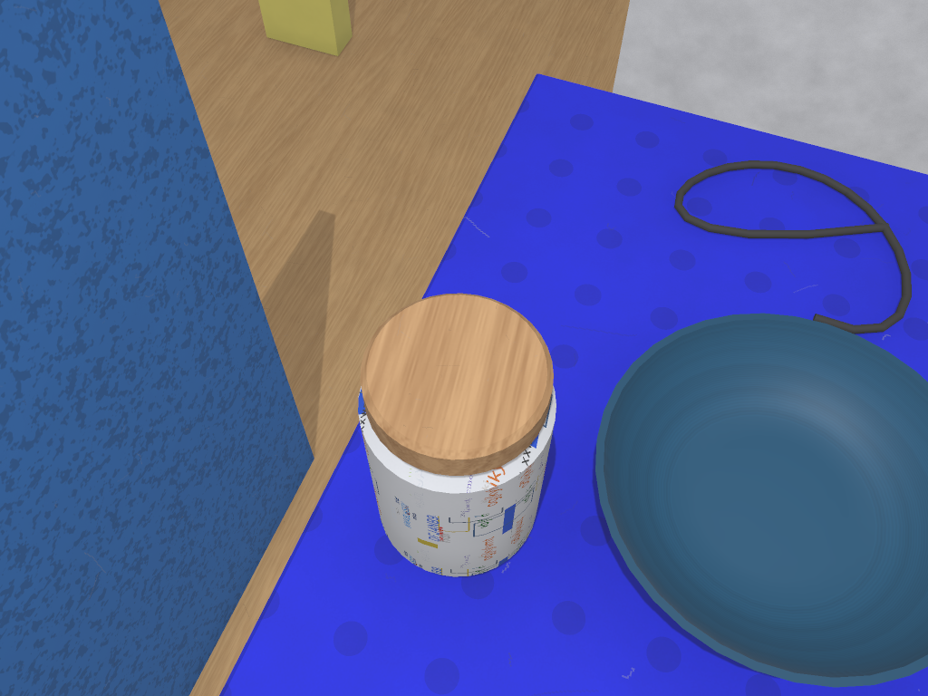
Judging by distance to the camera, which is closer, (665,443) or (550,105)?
(665,443)

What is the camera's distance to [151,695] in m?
0.892

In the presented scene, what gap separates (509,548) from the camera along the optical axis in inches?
12.24

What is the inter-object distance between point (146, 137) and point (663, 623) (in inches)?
18.65

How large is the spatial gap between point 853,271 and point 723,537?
15.7 cm

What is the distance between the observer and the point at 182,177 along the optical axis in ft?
2.127

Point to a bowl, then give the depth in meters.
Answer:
(776, 496), 0.337 meters

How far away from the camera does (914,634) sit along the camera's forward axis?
293 millimetres

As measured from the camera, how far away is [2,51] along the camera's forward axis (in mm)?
453

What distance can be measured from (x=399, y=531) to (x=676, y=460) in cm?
12.0

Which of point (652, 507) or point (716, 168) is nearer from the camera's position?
point (652, 507)

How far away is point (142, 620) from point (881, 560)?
2.310 feet

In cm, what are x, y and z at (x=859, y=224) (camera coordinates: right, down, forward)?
(19.4, -6.1, 41.8)

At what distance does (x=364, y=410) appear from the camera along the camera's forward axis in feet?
0.863

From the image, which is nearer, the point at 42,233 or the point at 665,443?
the point at 665,443

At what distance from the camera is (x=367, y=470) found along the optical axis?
0.347m

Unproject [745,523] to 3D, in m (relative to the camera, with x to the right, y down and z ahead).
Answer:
(0.109, 0.068, 0.331)

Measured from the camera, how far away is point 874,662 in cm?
28.5
